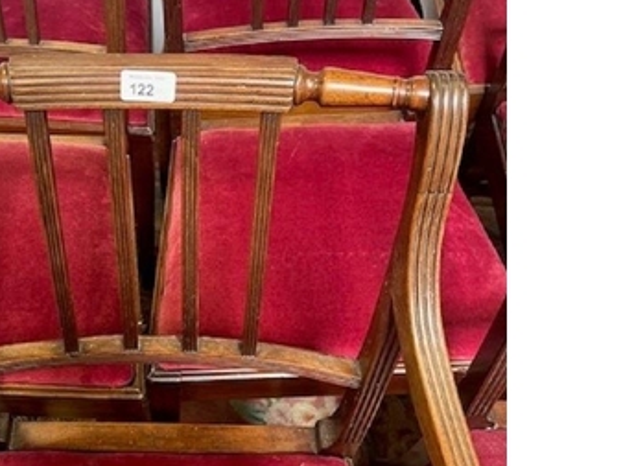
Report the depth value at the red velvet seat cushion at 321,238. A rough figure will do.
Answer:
Estimated at 5 ft.
